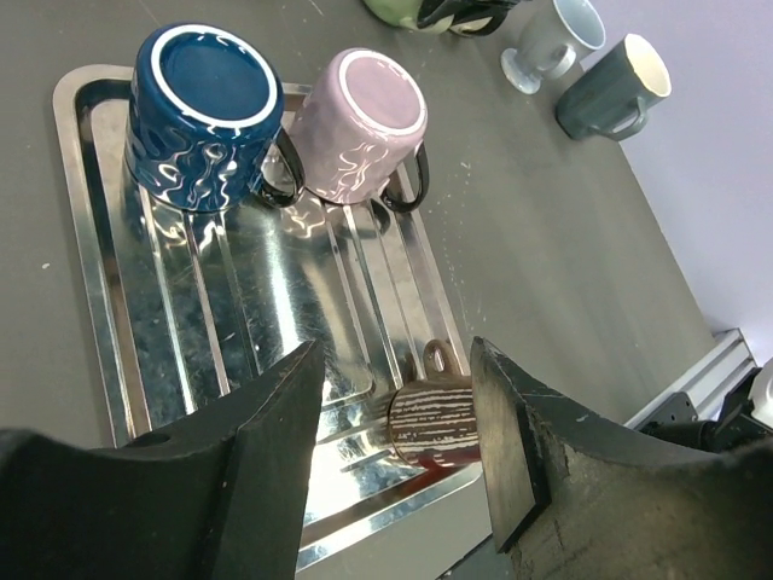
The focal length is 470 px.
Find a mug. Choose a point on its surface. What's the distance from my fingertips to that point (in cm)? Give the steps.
Where the fingertips would meet: at (395, 351), depth ≈ 14.9 cm
Mug: at (208, 97), depth ≈ 26.3 cm
Forward = object depth - fingertip depth = 26.3 - 14.9 = 11.4 cm
Right of the fingertips ≈ -10.5 cm
Down from the fingertips ≈ -12.8 cm
Total distance = √(forward² + right² + down²) = √(11.4² + (-10.5)² + (-12.8)²) = 20.1 cm
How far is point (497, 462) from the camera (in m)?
0.111
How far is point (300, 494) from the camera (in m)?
0.117
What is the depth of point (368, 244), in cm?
39.6
